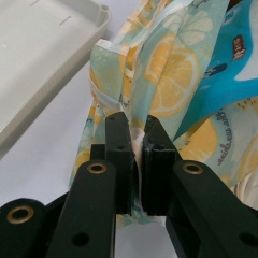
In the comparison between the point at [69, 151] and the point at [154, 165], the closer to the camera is the point at [154, 165].
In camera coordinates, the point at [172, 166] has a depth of 8 cm.
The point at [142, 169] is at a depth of 9 cm.
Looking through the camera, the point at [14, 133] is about 29 cm away.
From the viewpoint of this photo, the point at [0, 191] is 25 cm away.
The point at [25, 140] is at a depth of 29 cm.
